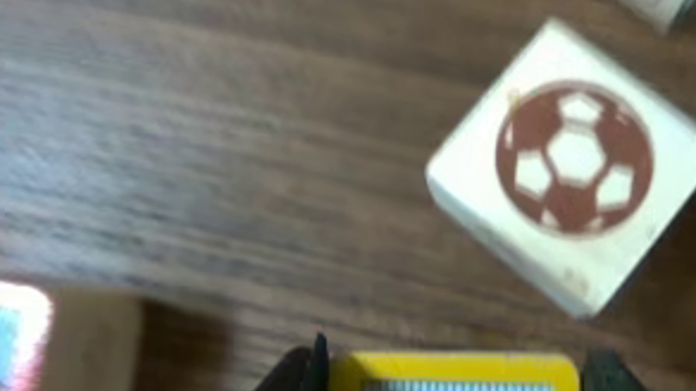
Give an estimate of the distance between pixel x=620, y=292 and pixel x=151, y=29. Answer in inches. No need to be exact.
About 4 inches.
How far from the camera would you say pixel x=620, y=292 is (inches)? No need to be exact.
About 5 inches.
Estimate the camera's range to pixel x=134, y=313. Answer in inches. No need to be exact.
About 5 inches.
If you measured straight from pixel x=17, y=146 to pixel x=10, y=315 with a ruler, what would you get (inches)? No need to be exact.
About 2 inches.
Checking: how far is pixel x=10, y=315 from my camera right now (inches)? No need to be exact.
About 4 inches.
